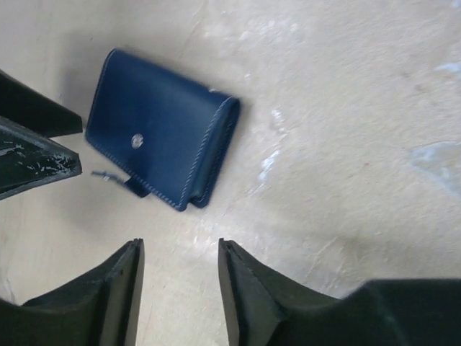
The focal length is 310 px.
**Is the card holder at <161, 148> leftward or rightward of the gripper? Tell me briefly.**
Should be left.

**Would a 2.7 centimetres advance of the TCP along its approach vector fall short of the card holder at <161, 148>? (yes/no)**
Yes.

